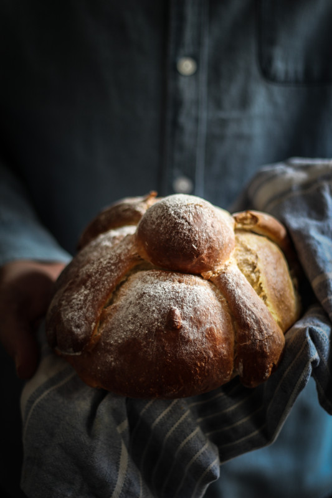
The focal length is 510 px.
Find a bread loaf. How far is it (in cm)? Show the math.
Position in the image: (175, 299)
Edges: (46, 319), (293, 280)
Size in pixels = √((293 − 46)² + (319 − 280)²) = 250 px
Physical size ≈ 20.0 cm
Depth = focal length × physical size / size in pixels = 510 × 20.0 / 250 = 40.8 cm
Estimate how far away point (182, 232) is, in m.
0.41
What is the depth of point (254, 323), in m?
0.40
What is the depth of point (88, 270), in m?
0.43
